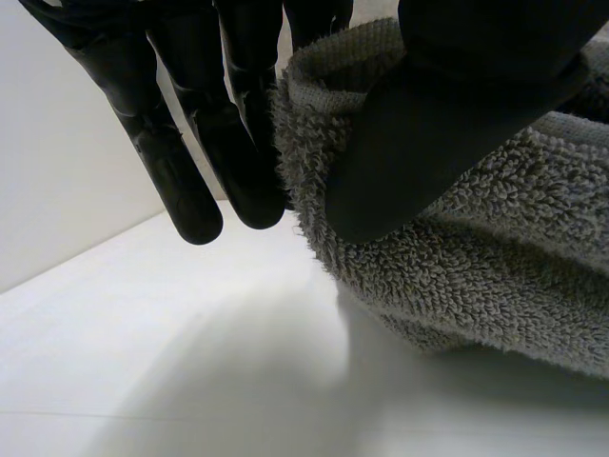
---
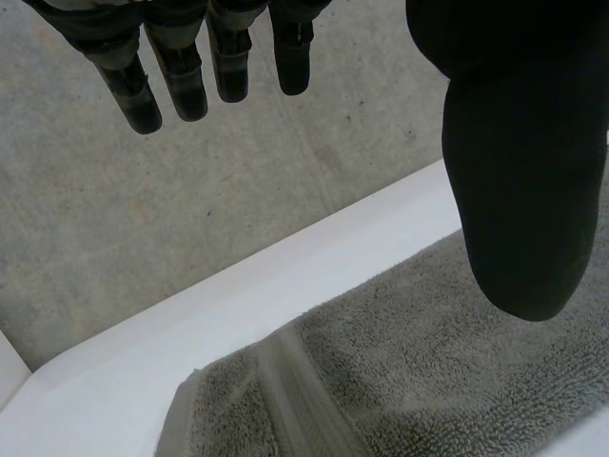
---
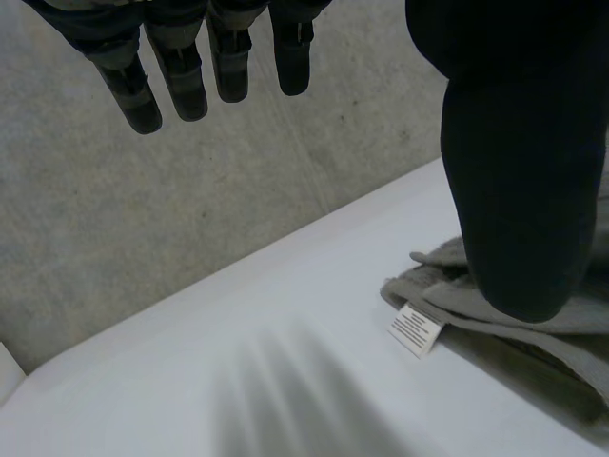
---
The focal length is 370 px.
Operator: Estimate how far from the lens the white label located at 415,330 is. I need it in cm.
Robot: I'd say 25.5 centimetres.
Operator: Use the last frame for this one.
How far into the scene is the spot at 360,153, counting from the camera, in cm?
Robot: Looks like 72.5 centimetres.
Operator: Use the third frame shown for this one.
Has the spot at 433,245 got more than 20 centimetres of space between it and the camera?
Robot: yes
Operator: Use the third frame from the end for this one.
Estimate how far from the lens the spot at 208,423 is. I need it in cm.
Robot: Somewhere near 16.8 centimetres.
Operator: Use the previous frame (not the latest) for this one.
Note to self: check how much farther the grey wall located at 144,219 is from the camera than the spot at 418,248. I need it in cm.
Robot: Around 20.7 centimetres deeper.
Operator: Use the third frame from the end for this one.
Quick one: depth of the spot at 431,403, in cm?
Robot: 16.7 centimetres, roughly.
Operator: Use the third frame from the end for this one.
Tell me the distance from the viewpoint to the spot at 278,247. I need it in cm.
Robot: 40.8 centimetres from the camera.
